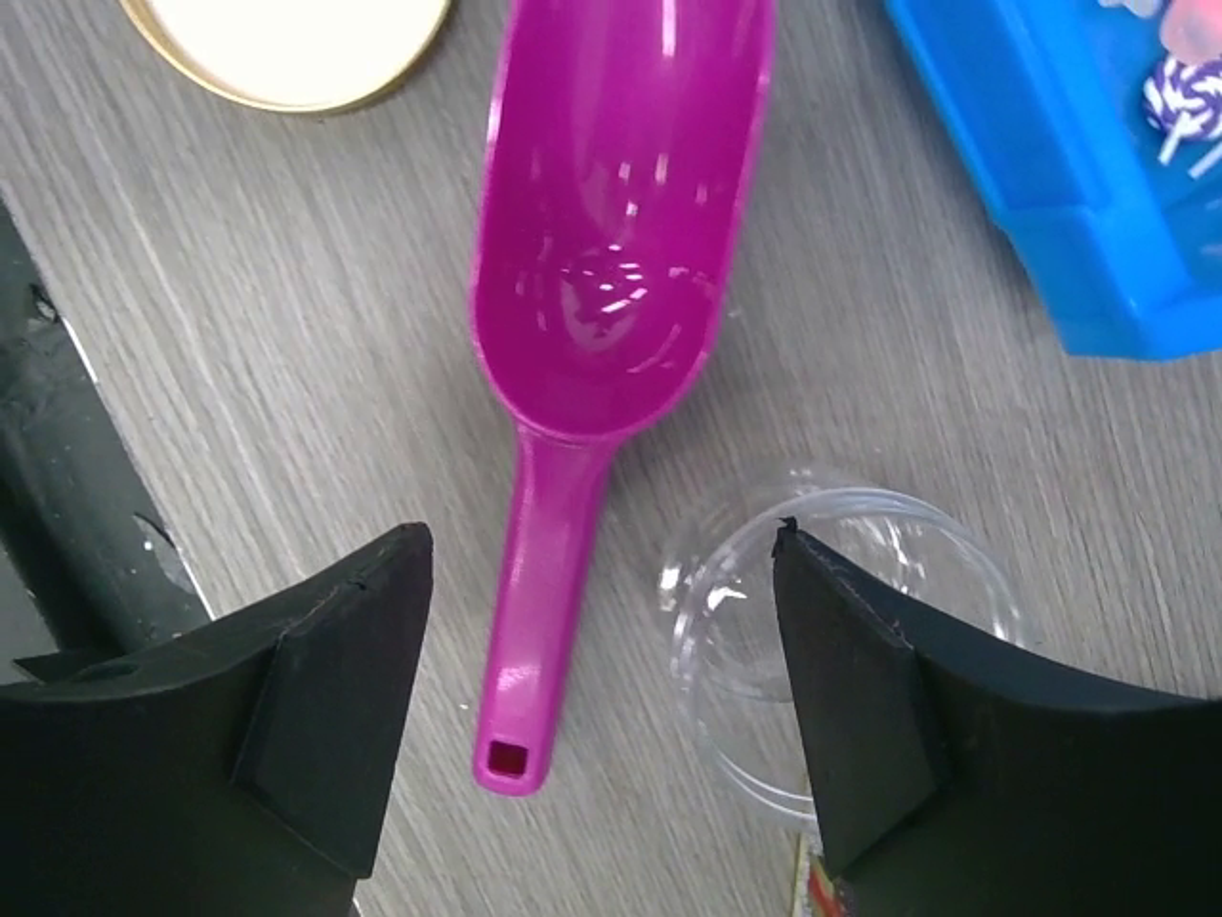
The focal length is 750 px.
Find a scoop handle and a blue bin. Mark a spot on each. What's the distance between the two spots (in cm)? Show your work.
Scoop handle: pixel (562, 476), depth ≈ 17.8 cm
Blue bin: pixel (1033, 81), depth ≈ 15.9 cm
Difference in the image plane ≈ 13.3 cm
Depth difference = 17.8 − 15.9 = 1.9 cm
Distance = √(difference in the image plane² + depth difference²) = √(13.3² + 1.9²) = 13.4 cm
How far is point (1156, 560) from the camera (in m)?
0.241
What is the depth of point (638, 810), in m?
0.241
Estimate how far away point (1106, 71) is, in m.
0.208
